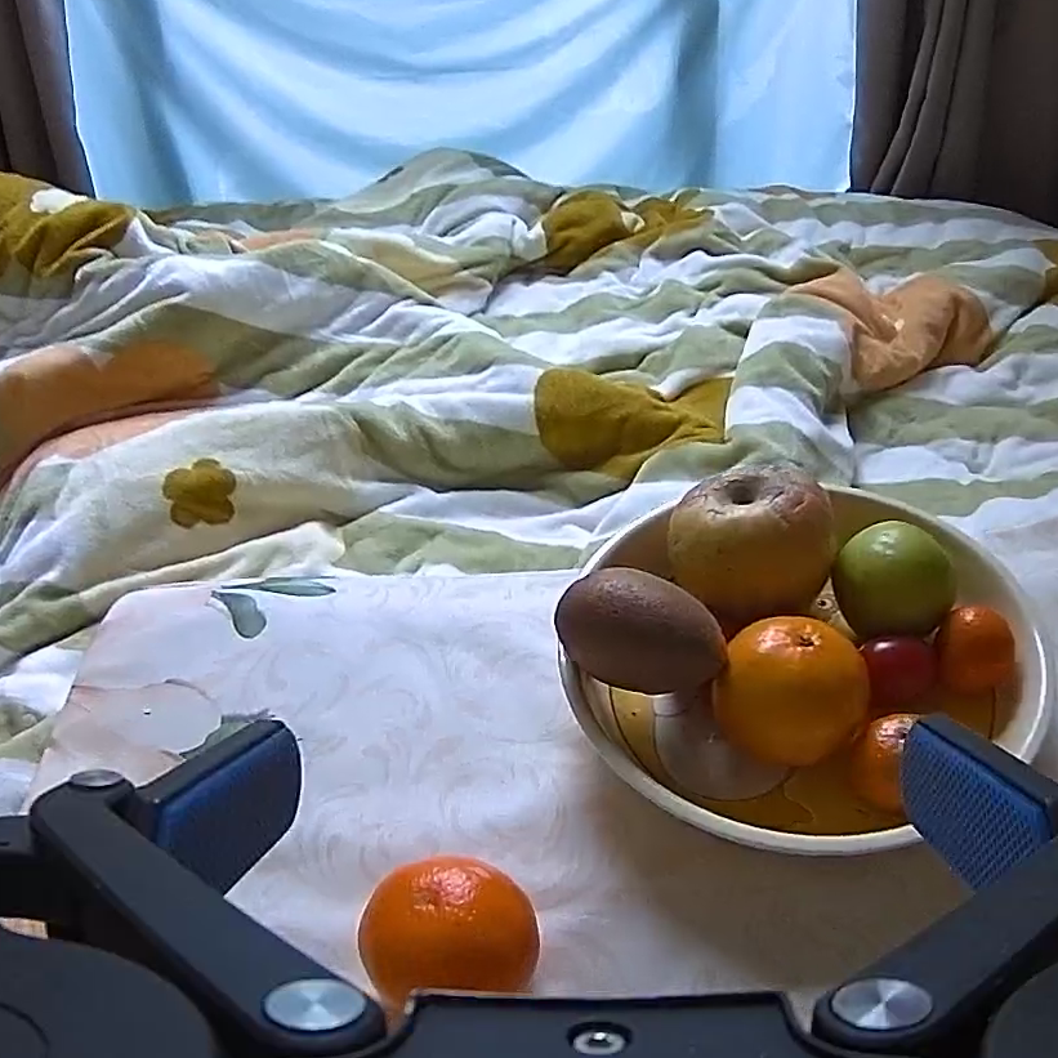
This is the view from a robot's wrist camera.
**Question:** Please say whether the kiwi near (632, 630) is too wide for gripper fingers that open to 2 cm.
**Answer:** Yes.

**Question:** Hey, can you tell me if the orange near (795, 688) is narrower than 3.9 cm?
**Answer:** No.

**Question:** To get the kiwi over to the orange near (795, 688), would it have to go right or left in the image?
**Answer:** right

